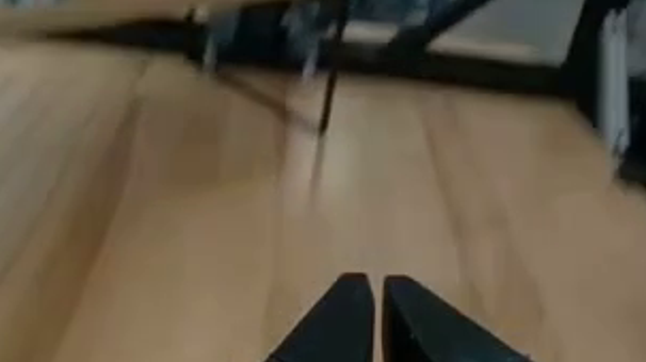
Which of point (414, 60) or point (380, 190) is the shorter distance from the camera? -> point (380, 190)
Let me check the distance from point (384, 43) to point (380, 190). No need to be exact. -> 268mm
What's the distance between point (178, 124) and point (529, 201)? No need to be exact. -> 316mm
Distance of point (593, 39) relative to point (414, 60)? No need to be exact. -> 198mm
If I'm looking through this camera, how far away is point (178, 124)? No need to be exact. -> 622mm
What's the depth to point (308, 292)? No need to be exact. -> 444mm
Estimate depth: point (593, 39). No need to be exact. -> 766mm
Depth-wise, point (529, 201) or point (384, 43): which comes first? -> point (529, 201)
